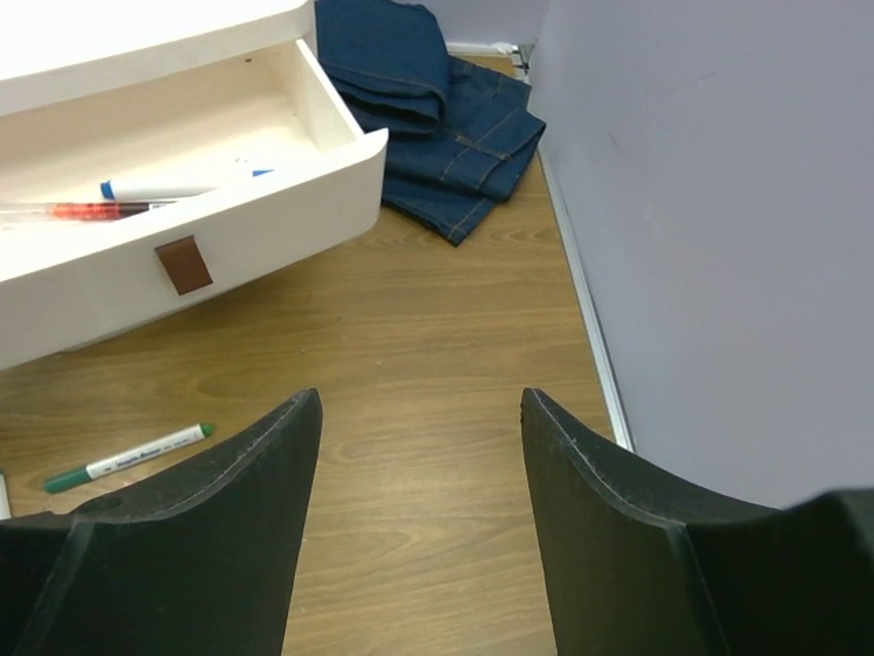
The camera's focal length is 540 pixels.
> What distance along the pointing axis separates the jaws from the drawer at (x=262, y=108) (millimetres)? Tell me briefly.
Still 297 mm.
> Is the drawer at (x=262, y=108) left or right of the gripper, and by how much (millimetres)? Tell me briefly.
Roughly 123 mm left for the drawer at (x=262, y=108).
> What lateral offset do the fingertips have to make up to be aligned with the green-capped marker at (x=83, y=474) (millimetres)? Tell me briefly.
267 mm left or so.
> How far is the green-capped marker at (x=83, y=474) in front of your fingers, counting only the direction they point (millimetres)? Tell me briefly.
99 mm from the fingertips.
